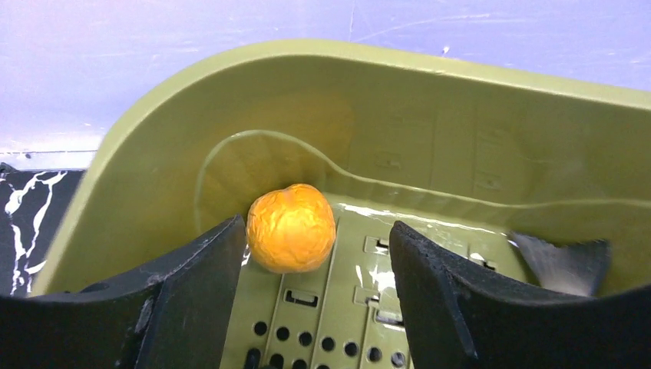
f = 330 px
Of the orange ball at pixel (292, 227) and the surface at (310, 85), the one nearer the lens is the surface at (310, 85).
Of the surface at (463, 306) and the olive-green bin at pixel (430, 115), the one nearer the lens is the surface at (463, 306).
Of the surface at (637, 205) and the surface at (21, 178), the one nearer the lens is the surface at (637, 205).
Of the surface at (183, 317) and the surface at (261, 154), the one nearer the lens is the surface at (183, 317).
